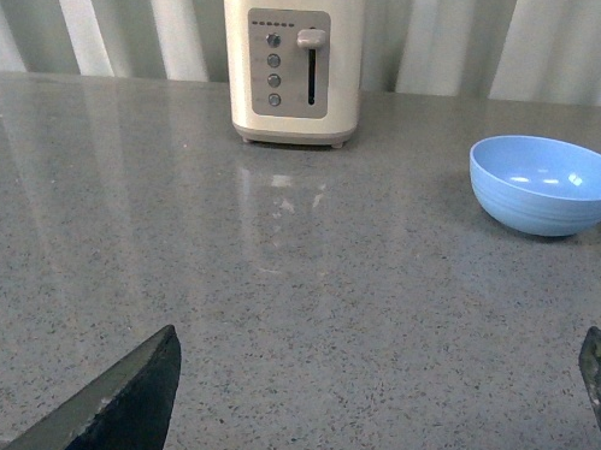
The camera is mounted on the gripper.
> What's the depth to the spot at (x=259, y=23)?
0.499 meters
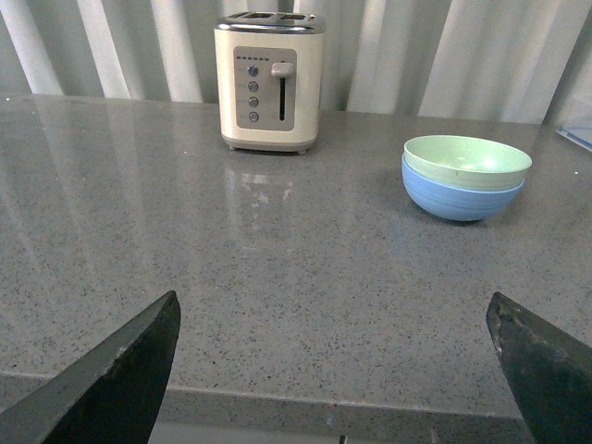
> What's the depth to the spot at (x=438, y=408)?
0.230 meters
